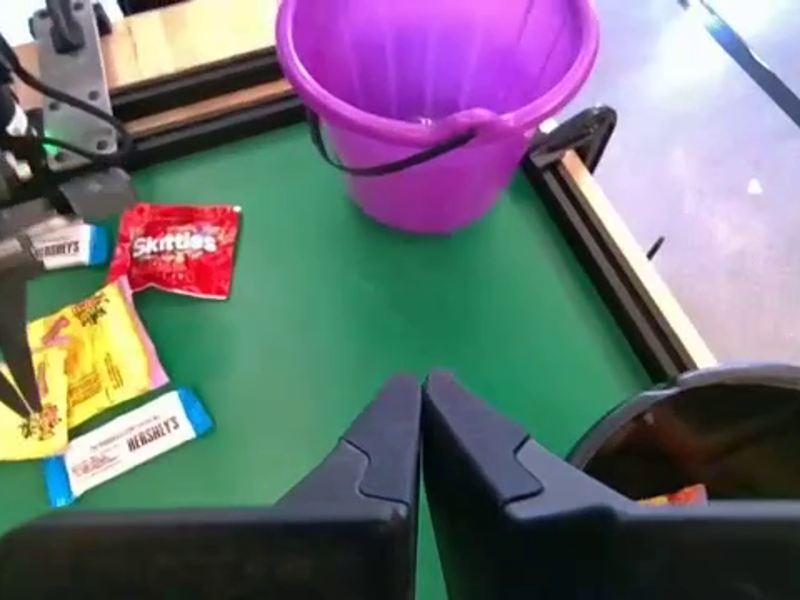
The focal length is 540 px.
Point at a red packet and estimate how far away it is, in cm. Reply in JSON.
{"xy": [175, 242], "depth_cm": 37.1}
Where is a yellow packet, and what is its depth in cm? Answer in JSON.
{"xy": [94, 327], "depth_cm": 34.1}
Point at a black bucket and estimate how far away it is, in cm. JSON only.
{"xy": [765, 432], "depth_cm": 22.4}
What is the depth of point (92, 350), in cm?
33.5
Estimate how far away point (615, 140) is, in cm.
154.0
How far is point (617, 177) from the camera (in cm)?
148.0
